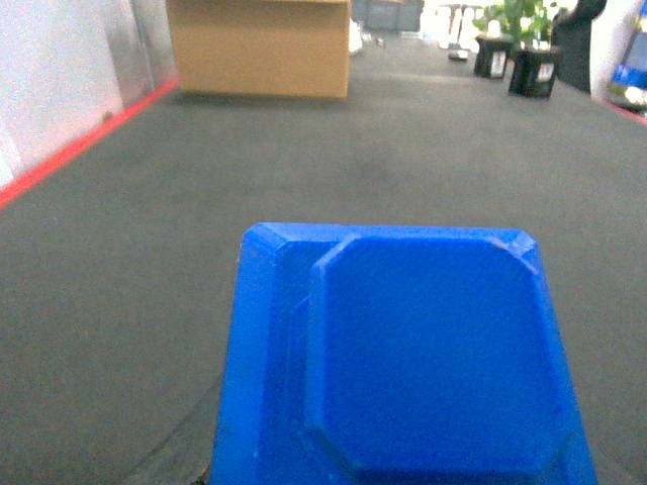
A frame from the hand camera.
Operator: For the point at (277, 172) and the point at (505, 77), which is farther from the camera?
[a] the point at (505, 77)
[b] the point at (277, 172)
Robot: a
Operator: Identify the one closer to the camera: the point at (560, 179) or the point at (629, 394).
[a] the point at (560, 179)
[b] the point at (629, 394)
Robot: b
Operator: At what distance from the camera does the point at (9, 132) appear?
[a] 39 inches
[b] 16 inches
[c] 61 inches
[d] 25 inches
Robot: d
Operator: Let me check the distance from the point at (505, 77) to the point at (560, 179).
[a] 38 inches
[b] 26 inches
Robot: a
Operator: depth check: the point at (238, 434) vs the point at (7, 172), which is farther
[a] the point at (238, 434)
[b] the point at (7, 172)
Robot: b
Operator: Distance between the point at (629, 394) and the point at (7, 172) please
[a] 21 inches
[b] 54 inches
[c] 34 inches
[d] 88 inches
Robot: c
